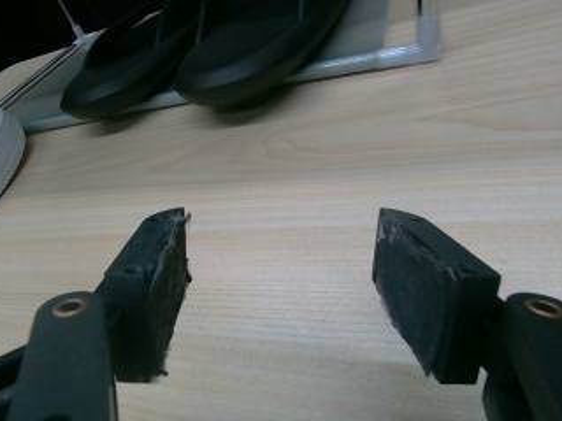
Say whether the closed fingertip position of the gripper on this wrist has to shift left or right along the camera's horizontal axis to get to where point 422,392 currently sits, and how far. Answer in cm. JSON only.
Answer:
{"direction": "right", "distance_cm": 4.1}

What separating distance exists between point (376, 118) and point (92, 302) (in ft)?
0.585

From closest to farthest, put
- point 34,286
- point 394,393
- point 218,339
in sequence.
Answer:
point 394,393
point 218,339
point 34,286

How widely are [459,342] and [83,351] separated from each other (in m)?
0.064

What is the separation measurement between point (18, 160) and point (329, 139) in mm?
259

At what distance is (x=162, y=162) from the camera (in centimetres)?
24.0

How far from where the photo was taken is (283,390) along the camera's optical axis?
120mm

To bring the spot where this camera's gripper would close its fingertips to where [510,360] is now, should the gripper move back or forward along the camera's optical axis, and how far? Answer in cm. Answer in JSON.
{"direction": "back", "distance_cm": 4.7}

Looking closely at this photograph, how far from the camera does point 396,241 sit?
0.091 meters

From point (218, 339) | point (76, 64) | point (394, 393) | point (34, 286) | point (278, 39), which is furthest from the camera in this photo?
point (76, 64)

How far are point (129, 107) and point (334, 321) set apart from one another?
0.253 meters

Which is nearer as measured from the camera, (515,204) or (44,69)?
(515,204)

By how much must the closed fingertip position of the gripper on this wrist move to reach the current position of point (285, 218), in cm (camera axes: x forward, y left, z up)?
(6.1, -0.3, 0.3)

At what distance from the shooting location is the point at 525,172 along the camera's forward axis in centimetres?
15.6

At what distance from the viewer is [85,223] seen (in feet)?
0.710

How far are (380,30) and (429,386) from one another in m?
0.239

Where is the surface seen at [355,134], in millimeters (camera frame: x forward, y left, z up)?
(203, -38, 40)

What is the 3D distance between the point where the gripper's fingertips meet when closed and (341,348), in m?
0.045

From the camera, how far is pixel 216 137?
24.2 centimetres

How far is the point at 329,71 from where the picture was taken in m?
0.248

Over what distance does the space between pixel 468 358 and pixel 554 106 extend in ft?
0.499

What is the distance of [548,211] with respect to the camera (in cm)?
14.1

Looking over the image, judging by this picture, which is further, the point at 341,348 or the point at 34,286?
the point at 34,286

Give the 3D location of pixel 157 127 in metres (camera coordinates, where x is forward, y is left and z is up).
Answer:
(0.279, 0.093, 0.063)

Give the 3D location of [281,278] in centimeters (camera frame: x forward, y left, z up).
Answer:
(15.1, 0.0, -2.7)

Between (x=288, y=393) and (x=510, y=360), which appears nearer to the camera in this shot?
(x=510, y=360)

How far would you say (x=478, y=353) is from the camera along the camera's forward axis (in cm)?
7.3
